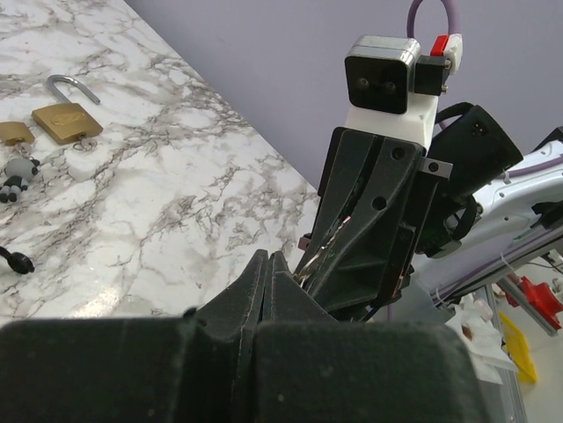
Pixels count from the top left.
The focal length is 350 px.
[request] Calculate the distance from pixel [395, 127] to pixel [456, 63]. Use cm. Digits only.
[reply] 5.3
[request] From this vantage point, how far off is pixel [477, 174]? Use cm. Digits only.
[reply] 26.6
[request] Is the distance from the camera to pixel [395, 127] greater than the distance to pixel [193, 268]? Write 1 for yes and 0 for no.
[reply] 0
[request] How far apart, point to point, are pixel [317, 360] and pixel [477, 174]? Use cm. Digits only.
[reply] 28.1
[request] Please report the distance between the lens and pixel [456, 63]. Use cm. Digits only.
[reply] 21.2
